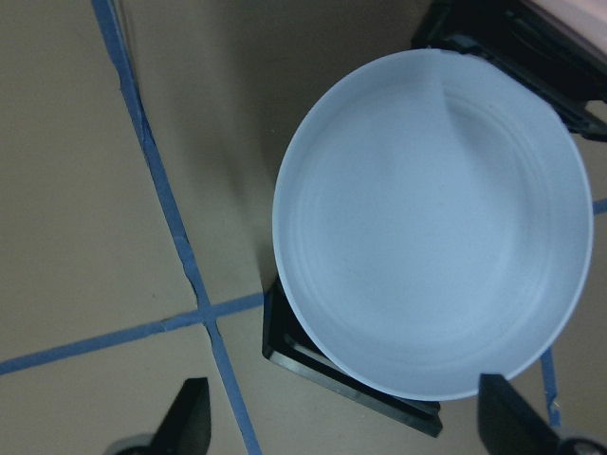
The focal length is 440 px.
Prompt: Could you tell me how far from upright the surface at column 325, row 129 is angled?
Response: Around 40 deg

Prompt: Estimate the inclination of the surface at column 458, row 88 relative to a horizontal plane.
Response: Around 53 deg

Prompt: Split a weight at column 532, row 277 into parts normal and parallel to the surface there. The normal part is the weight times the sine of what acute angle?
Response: Around 53 deg

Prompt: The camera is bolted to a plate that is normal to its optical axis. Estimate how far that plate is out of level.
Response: Around 14 deg

